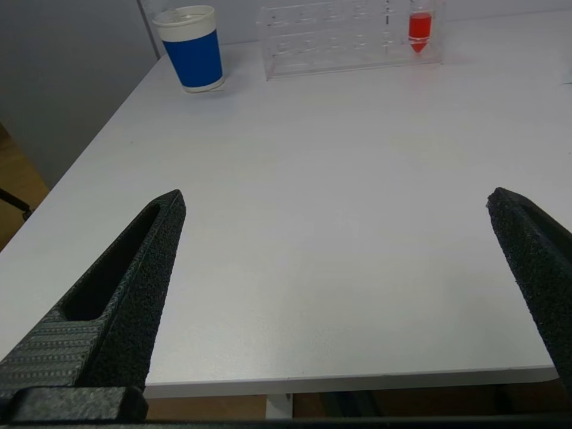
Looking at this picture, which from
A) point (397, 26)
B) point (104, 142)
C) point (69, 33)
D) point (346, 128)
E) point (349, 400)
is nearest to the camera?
point (349, 400)

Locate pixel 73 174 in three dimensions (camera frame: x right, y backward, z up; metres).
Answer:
(-0.220, -0.411, 0.041)

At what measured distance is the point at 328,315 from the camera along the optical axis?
0.789ft

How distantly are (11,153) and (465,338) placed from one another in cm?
254.8

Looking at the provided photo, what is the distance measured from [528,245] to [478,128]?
12.08 inches

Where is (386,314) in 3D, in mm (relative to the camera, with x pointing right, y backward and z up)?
(62, -233, -62)

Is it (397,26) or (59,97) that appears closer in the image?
(397,26)

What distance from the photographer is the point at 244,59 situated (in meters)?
0.59

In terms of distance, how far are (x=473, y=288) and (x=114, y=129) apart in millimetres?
430

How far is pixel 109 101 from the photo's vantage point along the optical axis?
0.84 m

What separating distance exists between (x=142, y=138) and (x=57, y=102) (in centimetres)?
56.4

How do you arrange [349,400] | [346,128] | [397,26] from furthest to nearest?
[397,26], [346,128], [349,400]

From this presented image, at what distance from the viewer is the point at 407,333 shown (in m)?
0.22

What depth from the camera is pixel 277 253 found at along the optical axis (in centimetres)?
28.5

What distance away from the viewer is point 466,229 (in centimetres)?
27.2

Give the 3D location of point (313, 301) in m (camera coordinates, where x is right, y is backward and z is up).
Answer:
(0.018, -0.250, -0.056)

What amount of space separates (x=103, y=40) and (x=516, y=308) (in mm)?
799

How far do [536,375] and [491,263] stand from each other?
7.4cm

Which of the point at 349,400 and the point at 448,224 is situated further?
the point at 448,224

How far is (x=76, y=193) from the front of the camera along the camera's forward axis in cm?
38.4

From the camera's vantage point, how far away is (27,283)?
1.001 ft

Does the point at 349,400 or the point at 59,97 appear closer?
the point at 349,400

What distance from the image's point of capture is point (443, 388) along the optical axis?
22.6cm
